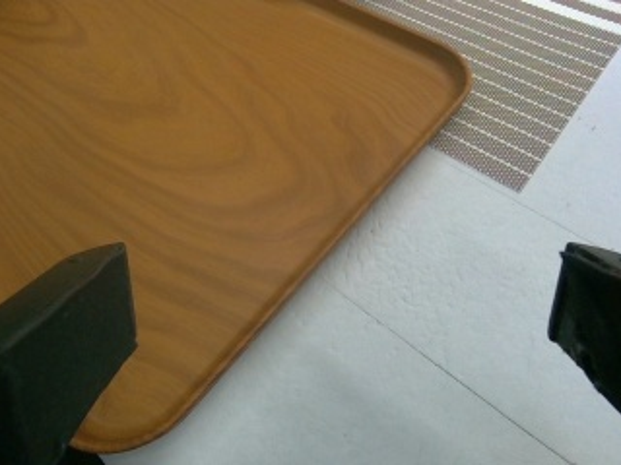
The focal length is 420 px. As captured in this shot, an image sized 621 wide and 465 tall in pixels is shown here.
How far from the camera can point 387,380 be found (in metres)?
0.165

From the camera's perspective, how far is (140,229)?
0.650 ft

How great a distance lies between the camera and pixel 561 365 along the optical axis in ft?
0.551

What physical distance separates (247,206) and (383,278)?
0.238 ft

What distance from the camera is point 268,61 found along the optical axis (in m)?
0.255

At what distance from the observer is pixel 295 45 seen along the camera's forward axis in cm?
26.1

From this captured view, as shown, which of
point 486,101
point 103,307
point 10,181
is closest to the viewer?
point 103,307

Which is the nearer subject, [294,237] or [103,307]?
[103,307]

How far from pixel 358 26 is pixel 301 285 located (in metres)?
0.177

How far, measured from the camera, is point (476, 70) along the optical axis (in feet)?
0.829

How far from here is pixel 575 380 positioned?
165mm

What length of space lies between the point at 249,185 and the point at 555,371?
0.155m

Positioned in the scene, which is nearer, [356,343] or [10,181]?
[356,343]

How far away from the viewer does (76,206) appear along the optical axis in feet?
0.674

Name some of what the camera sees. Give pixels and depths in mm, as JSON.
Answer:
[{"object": "striped mat", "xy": [534, 66], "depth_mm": 255}]

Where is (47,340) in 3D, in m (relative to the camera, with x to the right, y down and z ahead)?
(-0.038, 0.016, 0.061)

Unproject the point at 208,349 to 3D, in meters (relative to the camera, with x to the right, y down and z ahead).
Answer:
(-0.041, 0.047, 0.169)

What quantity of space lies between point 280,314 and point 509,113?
0.169 m
